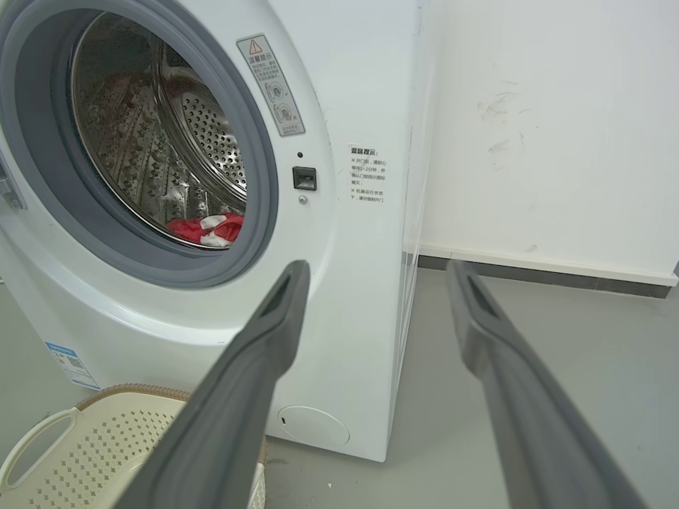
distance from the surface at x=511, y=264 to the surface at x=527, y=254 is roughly 1.9 inches
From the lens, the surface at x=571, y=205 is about 31.5 inches away.
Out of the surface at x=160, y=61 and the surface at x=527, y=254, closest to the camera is the surface at x=160, y=61.
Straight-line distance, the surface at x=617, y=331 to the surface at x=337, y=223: 32.6 inches.
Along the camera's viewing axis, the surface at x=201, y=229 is 22.7 inches out.
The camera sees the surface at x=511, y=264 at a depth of 36.0 inches.
